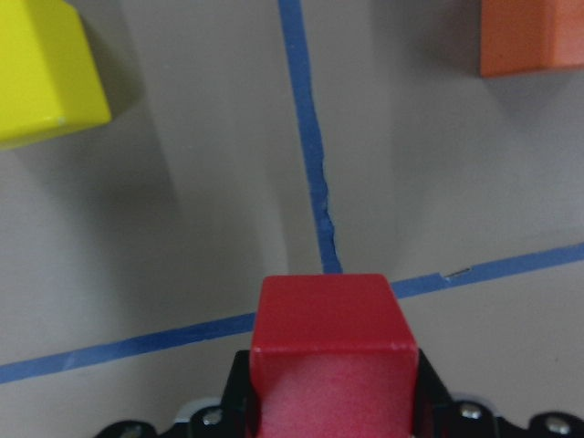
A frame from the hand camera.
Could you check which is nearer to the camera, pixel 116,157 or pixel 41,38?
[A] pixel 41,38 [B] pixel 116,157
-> [A] pixel 41,38
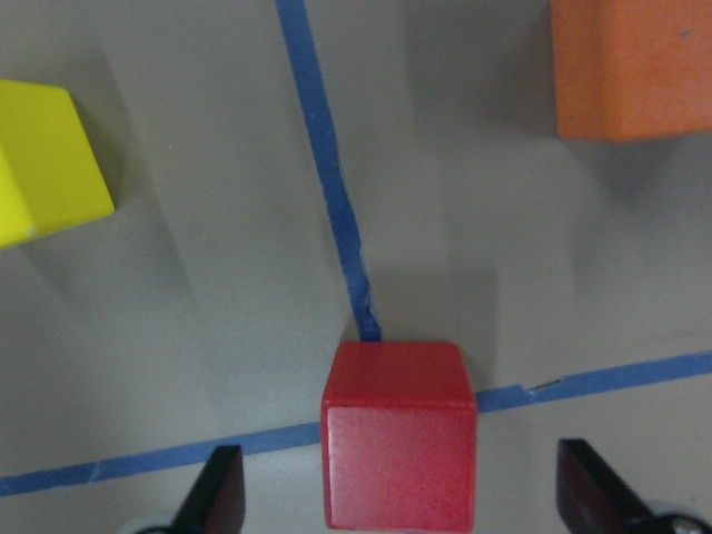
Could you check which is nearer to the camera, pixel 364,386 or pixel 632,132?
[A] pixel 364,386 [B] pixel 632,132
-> [B] pixel 632,132
